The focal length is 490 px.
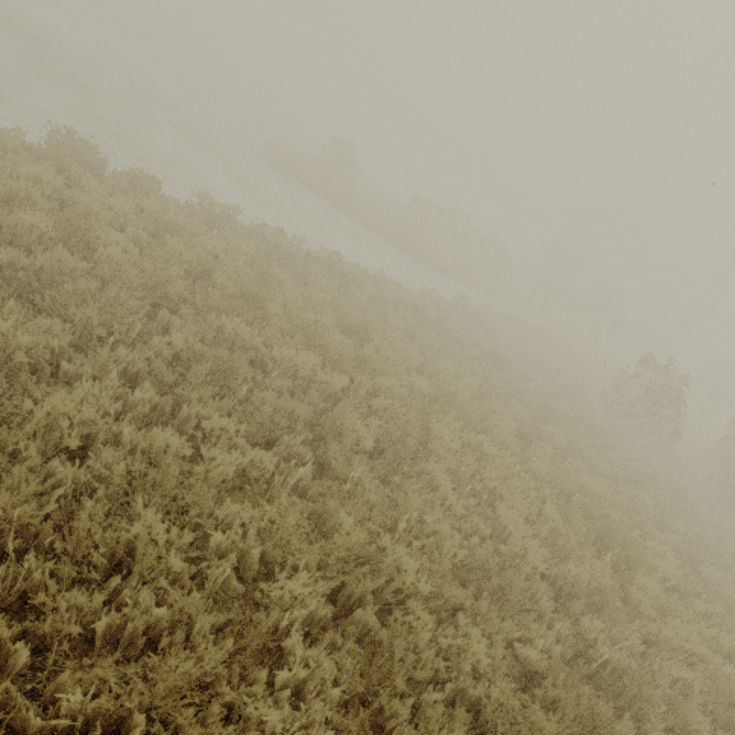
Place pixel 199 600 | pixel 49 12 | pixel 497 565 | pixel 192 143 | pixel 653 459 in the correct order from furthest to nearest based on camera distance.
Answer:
1. pixel 49 12
2. pixel 192 143
3. pixel 653 459
4. pixel 497 565
5. pixel 199 600

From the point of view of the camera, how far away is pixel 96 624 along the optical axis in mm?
3024

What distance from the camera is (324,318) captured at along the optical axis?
8.96 meters

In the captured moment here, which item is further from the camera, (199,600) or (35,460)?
(35,460)

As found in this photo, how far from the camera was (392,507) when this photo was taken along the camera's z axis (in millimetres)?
5599

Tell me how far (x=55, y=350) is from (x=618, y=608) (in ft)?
23.3

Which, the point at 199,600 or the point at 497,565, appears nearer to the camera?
the point at 199,600

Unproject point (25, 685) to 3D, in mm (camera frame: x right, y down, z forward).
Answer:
(-2003, 1865, 2851)

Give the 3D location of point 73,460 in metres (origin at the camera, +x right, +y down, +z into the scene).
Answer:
(-2.57, 0.82, 4.31)

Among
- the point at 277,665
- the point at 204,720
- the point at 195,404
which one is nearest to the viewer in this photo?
the point at 204,720

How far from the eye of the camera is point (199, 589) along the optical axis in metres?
3.91

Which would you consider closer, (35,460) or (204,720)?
(204,720)

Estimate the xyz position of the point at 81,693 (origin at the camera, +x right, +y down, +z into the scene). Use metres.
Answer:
(-1.59, 1.81, 2.70)

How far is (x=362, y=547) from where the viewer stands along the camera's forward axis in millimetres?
4872

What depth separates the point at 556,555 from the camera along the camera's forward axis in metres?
6.85

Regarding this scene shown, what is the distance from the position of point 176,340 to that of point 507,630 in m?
5.02

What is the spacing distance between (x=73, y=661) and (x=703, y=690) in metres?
7.19

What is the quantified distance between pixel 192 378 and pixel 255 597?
2538 millimetres

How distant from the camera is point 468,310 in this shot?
17.1 meters
